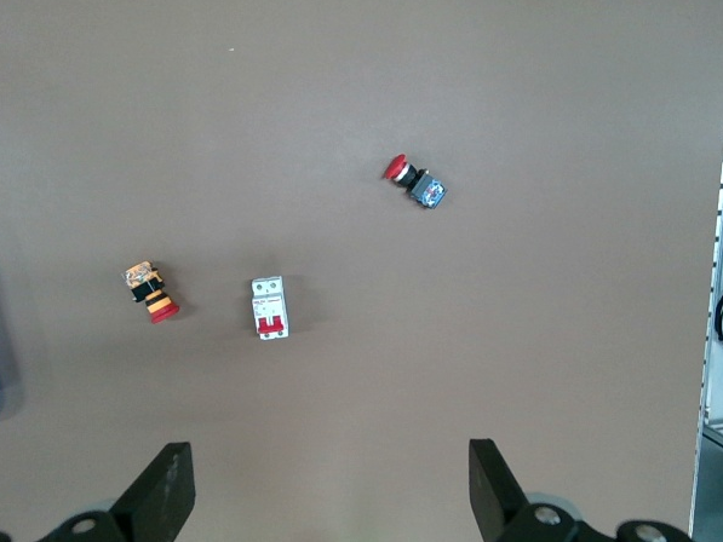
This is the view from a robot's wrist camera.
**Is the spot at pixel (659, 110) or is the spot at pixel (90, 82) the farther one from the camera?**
The spot at pixel (659, 110).

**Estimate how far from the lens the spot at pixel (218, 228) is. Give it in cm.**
61.6cm.

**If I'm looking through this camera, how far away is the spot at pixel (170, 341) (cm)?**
63.2cm.

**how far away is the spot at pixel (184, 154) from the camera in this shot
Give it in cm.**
59.6cm.

